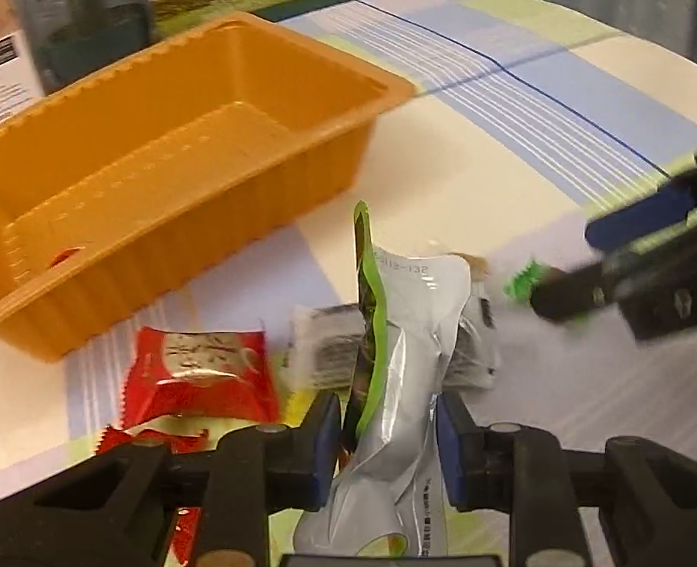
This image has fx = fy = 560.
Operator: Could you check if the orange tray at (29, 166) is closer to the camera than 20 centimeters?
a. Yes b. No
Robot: b. No
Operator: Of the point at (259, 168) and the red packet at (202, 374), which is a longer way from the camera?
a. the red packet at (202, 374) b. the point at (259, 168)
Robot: b. the point at (259, 168)
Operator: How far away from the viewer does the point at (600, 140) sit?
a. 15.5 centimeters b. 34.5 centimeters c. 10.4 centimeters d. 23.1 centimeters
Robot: b. 34.5 centimeters
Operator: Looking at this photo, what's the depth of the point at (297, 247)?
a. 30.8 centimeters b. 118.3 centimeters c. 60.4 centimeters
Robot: a. 30.8 centimeters
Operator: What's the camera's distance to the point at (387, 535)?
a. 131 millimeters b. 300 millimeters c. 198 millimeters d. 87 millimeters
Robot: a. 131 millimeters
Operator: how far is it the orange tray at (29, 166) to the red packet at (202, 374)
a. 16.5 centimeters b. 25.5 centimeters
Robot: b. 25.5 centimeters
